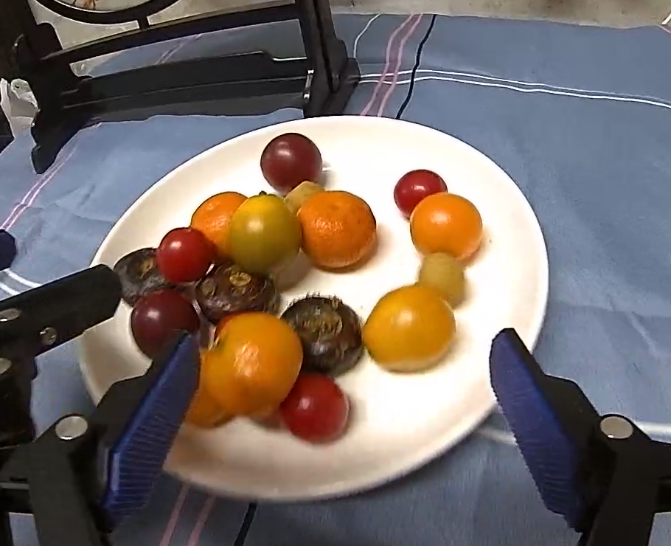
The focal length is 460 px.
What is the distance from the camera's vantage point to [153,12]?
1.114 ft

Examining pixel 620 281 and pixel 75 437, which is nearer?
pixel 75 437

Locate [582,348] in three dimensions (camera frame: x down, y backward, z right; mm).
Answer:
(41, -202, 122)

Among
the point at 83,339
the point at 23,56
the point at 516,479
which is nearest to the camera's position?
the point at 516,479

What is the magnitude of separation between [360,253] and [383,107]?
0.197 m

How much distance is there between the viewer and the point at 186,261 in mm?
229

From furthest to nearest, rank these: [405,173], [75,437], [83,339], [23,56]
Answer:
1. [23,56]
2. [405,173]
3. [83,339]
4. [75,437]

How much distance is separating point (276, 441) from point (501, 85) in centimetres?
35.0

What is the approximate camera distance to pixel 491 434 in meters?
0.186

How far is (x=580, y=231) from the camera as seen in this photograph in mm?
250

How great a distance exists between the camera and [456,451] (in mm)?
185

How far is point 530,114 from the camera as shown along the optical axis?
1.104 feet

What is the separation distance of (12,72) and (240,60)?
1.360 m

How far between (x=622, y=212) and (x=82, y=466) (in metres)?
0.303

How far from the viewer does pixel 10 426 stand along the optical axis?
77 mm

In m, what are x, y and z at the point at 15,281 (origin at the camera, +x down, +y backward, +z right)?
(0.016, -0.309, -0.264)

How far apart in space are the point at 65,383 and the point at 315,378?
0.550 feet

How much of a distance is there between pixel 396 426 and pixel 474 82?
1.069 feet

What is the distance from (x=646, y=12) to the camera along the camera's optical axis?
2.305ft

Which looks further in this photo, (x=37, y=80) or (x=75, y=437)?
(x=37, y=80)

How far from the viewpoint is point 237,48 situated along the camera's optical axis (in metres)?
0.517

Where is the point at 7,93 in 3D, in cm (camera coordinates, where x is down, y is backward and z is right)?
(-47.0, -96.2, -93.9)

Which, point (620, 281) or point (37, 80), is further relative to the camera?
point (37, 80)
